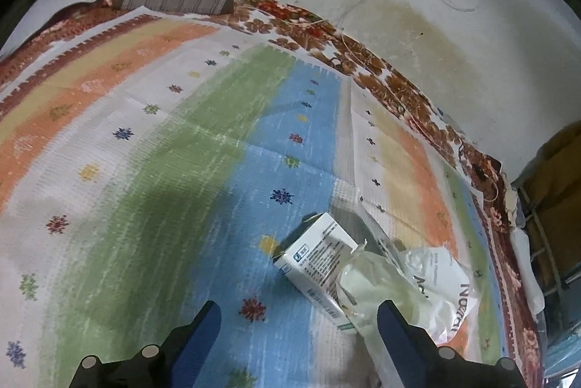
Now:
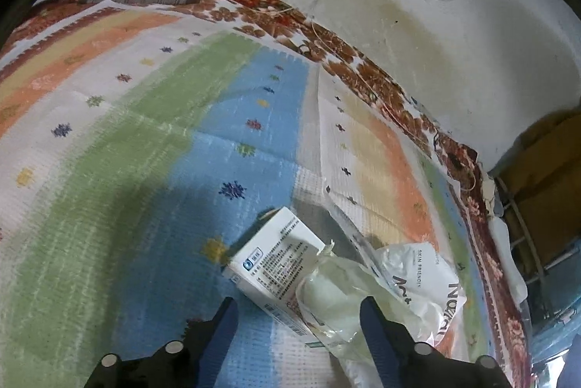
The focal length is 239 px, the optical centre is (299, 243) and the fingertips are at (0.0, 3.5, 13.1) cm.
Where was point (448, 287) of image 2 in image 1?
[460, 287]
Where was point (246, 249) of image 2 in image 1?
[296, 245]
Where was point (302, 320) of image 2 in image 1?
[338, 303]
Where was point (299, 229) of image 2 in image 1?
[337, 231]
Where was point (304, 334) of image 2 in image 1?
[338, 316]
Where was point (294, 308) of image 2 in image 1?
[332, 294]
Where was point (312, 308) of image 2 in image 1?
[347, 293]
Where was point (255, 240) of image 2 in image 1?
[303, 238]
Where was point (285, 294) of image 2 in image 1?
[325, 282]
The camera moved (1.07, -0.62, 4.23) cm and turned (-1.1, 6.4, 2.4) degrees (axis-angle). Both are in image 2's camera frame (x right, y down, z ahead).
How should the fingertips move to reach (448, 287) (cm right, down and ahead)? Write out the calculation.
Same point in image 1: (460, 287)
Lens distortion: too large to triangulate
Estimated depth ≈ 20.5 cm
Right of the camera ≈ 15.1 cm
Down from the camera ≈ 4.4 cm
From the fingertips = (right, down, depth) - fingertips = (15.1, 4.4, 20.5) - (0.0, 3.5, 13.1) = (15.1, 0.9, 7.4) cm
Would closing now pinch that exact spot? no
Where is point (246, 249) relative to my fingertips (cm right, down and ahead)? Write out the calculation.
Same point in image 1: (296, 245)
Lens distortion: small
With the camera's turn undone = (296, 245) rotated by (1.1, -6.4, -2.4) degrees = (269, 241)
Parallax in x = 269 - 246 = 23 px
Pixels from centre = 269 - 299 = -30 px
Depth = (focal length * move right - pixels from centre * move ahead) / parallax = (239 * 1.07 - (-30) * 4.23) / 23 = (255.73 - (-126.9)) / 23 = 382.63 / 23 = 16.6 cm
Right of the camera = (x - centre x) * depth / focal length = (246 - 299) * 16.6 / 239 = -3.7 cm
Down from the camera = (y - centre y) * depth / focal length = (249 - 243) * 16.6 / 239 = 0.4 cm
From the fingertips = (right, down, depth) - fingertips = (-3.7, 0.4, 16.6) - (0.0, 3.5, 13.1) = (-3.7, -3.1, 3.5) cm
Would closing now pinch that exact spot? no
